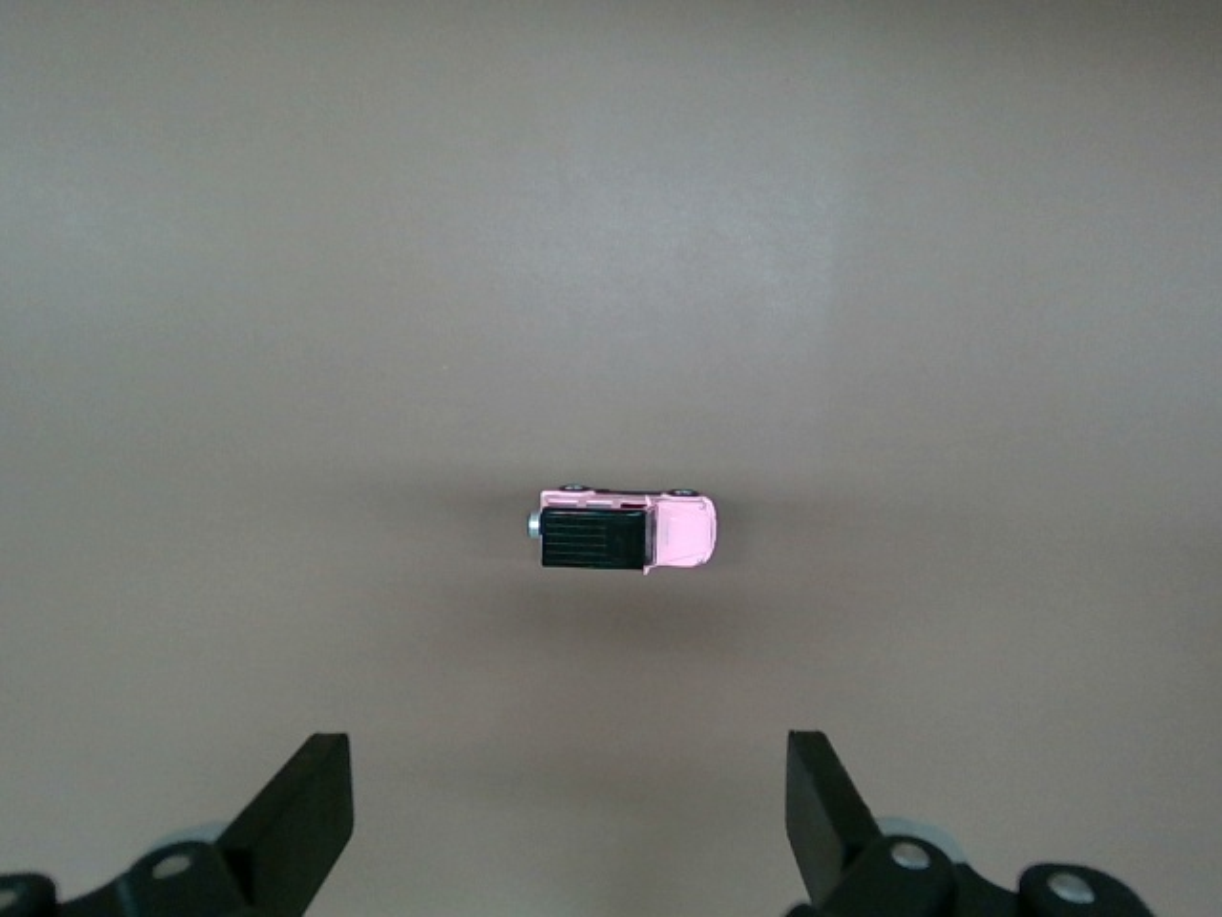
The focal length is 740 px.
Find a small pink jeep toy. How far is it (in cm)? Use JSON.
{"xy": [604, 530], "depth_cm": 50.0}
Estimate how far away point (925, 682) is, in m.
0.56
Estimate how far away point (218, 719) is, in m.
0.59
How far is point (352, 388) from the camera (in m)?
0.54
